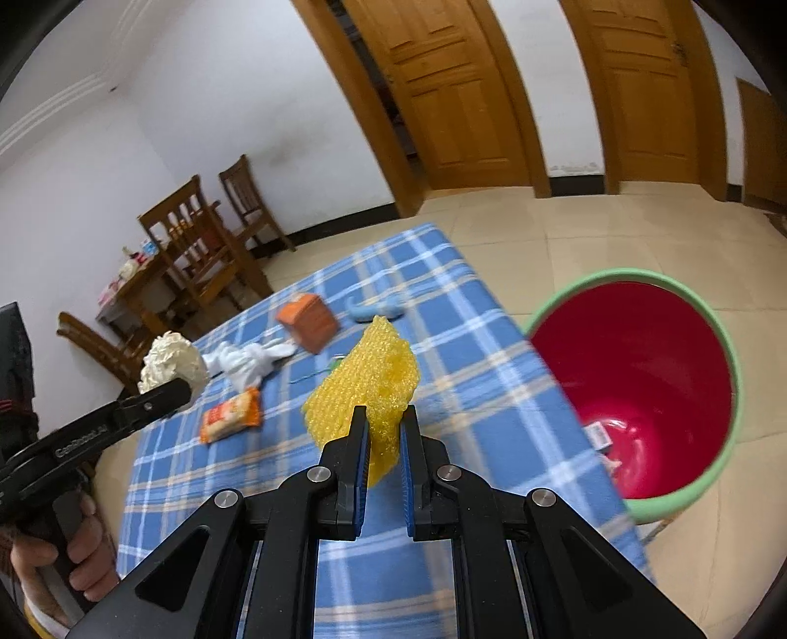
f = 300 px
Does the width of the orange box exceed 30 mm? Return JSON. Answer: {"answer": true}
